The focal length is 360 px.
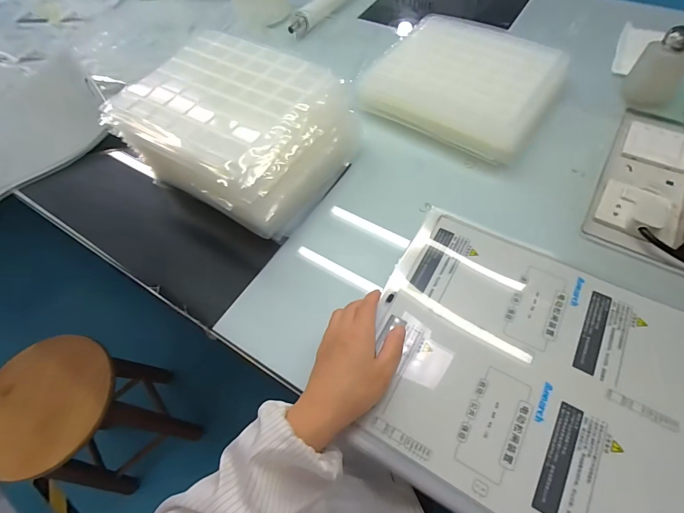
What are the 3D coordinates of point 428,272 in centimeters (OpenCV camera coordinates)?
(10.3, 2.0, 42.9)

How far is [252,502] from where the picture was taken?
0.266 metres

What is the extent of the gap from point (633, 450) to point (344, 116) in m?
0.517

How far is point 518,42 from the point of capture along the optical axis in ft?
2.219

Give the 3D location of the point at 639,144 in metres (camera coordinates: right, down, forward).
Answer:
(0.488, -0.184, 0.589)

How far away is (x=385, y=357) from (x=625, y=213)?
42.6cm

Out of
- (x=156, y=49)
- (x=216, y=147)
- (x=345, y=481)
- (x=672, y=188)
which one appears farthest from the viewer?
(x=156, y=49)

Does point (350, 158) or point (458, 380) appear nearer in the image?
point (458, 380)

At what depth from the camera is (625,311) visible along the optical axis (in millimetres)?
387

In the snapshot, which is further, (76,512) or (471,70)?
(76,512)

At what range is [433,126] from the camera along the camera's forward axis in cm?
59.6

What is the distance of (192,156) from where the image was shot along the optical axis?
1.555ft

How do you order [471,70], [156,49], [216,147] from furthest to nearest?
1. [156,49]
2. [471,70]
3. [216,147]

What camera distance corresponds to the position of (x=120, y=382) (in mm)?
1055

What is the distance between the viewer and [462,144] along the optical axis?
1.909 feet

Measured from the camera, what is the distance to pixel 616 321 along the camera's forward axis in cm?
38.2

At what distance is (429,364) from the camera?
37.1 cm

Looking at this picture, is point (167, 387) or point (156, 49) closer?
point (156, 49)

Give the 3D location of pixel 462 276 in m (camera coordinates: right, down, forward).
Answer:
(0.142, 0.024, 0.424)

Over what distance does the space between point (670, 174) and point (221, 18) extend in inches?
38.46

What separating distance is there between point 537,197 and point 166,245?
60.3cm

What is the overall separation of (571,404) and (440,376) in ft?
0.401

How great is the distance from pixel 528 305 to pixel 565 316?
0.124ft
